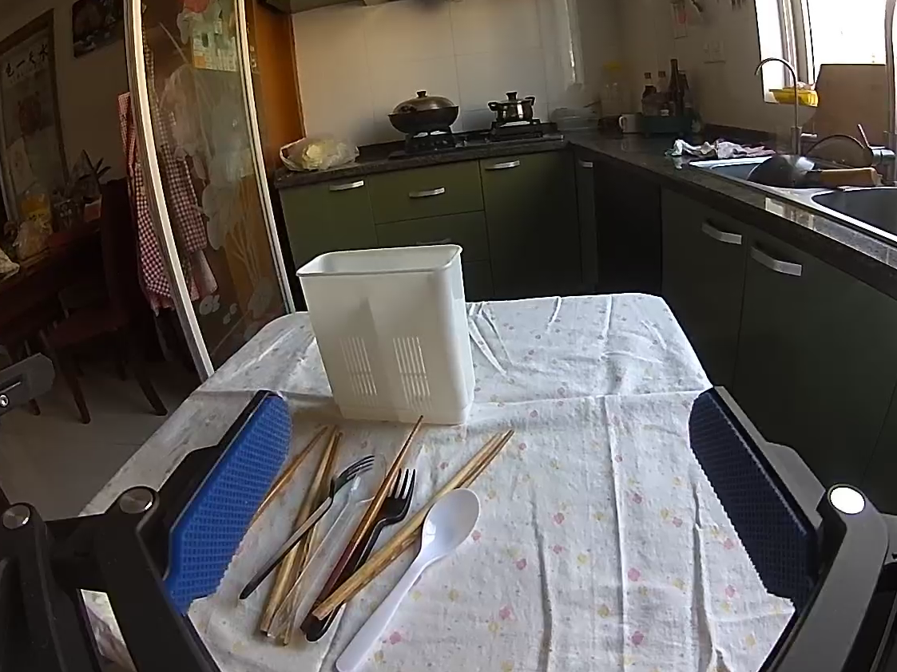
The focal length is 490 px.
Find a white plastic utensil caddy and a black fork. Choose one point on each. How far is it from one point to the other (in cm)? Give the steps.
White plastic utensil caddy: pixel (388, 313), depth ≈ 41.1 cm
Black fork: pixel (397, 504), depth ≈ 34.5 cm
Offset across the image ≈ 14.5 cm
Depth offset = 41.1 − 34.5 = 6.6 cm
Straight-line distance = √(offset across the image² + depth offset²) = √(14.5² + 6.6²) = 15.9 cm
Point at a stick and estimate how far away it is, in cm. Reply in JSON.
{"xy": [463, 479], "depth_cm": 37.3}
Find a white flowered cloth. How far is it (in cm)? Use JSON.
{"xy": [601, 619], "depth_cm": 23.4}
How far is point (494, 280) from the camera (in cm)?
220.0
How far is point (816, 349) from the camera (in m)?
0.610
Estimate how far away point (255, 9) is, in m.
1.844
